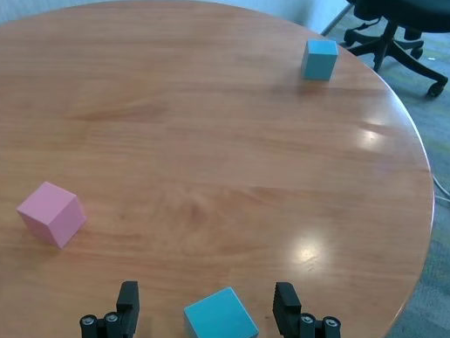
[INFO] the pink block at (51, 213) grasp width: 4.3 cm
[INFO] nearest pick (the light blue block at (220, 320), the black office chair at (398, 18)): the light blue block
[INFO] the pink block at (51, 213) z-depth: 23.2 cm
